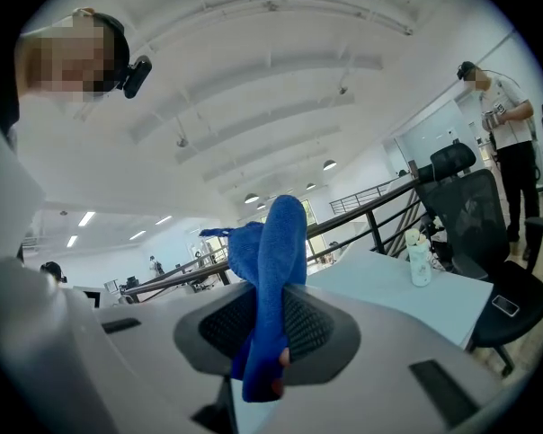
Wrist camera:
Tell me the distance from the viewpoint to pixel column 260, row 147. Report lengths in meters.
4.034 m.
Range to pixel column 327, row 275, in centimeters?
77.0 cm.
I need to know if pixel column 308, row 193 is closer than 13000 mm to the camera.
Yes.
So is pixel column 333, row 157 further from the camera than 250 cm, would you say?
Yes.
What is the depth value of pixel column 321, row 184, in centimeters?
617.6 cm.
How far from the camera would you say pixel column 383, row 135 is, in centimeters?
319.4 cm.
